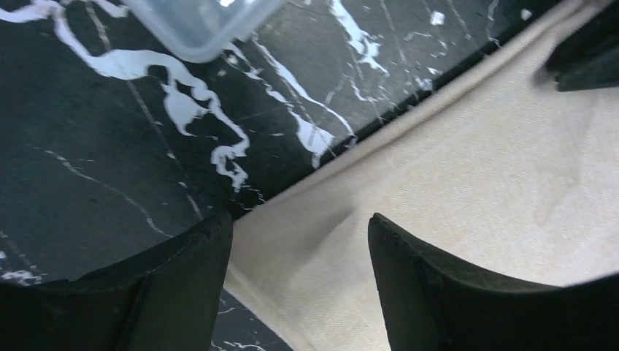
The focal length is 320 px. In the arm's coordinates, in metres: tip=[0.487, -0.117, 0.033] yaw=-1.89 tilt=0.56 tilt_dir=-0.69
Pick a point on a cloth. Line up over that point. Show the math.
Cloth: pixel (488, 171)
Going straight down, the gripper lands at: (292, 202)
Error right in the picture ≈ 0.114 m
Error up in the picture ≈ 0.010 m
Picture right, in the arm's axes = (cos(yaw), sin(yaw)) = (cos(-1.89), sin(-1.89)) = (-0.314, -0.949)
Picture up, in the arm's axes = (-sin(yaw), cos(yaw)) = (0.949, -0.314)
Move = error right × picture right + error up × picture up = 0.114 × (-0.314, -0.949) + 0.010 × (0.949, -0.314) = (-0.026, -0.111) m
Goal = tip + move = (0.487, -0.117) + (-0.026, -0.111) = (0.461, -0.228) m
Length of the move = √((-0.026)² + (-0.111)²) = 0.114 m
Already lined up (within 0.02 m)? 0.114 ≥ 0.02, so no
